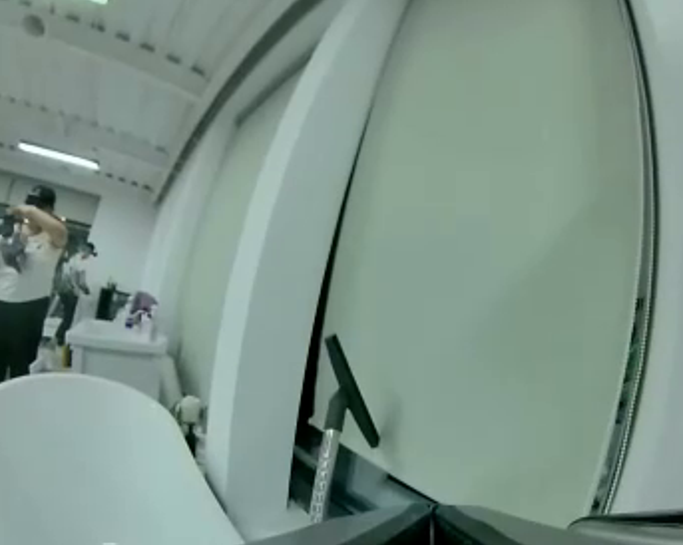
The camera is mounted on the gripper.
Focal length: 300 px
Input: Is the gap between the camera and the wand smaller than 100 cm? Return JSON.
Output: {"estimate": true}
